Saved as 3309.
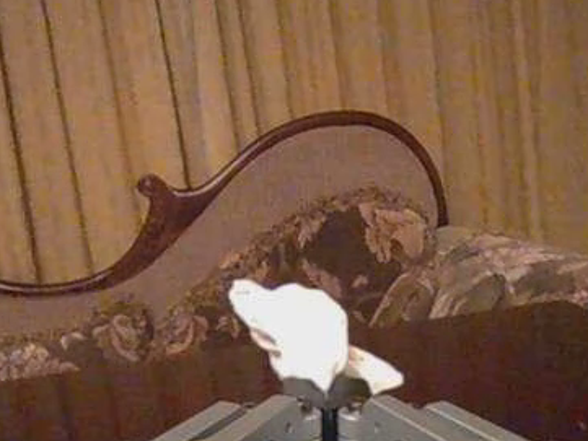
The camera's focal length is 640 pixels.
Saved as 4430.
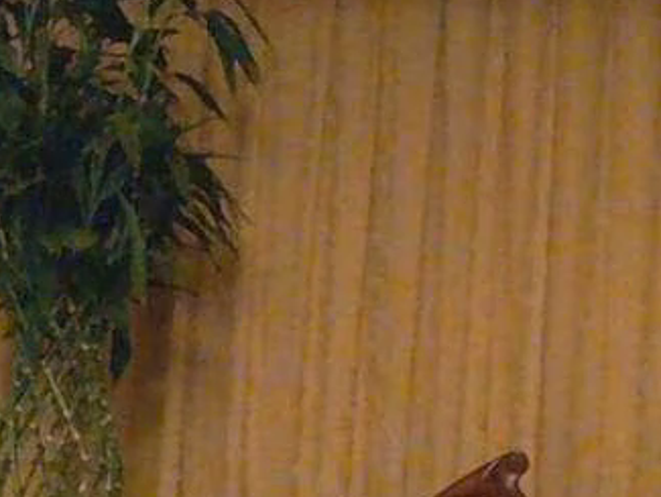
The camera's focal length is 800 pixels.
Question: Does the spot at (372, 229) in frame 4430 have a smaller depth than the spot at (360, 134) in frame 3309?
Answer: Nope.

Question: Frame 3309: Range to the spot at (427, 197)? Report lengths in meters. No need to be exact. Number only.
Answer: 1.8

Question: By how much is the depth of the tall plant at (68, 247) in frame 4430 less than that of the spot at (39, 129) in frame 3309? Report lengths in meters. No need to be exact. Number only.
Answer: 0.4

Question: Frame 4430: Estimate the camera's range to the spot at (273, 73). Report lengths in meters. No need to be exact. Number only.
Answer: 2.5

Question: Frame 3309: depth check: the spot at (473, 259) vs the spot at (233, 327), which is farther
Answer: spot at (233, 327)

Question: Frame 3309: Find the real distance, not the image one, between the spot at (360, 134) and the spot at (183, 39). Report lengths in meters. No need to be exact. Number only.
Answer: 0.8

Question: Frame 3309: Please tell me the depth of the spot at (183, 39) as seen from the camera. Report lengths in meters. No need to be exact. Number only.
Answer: 2.2

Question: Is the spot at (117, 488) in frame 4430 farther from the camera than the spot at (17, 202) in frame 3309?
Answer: Nope.

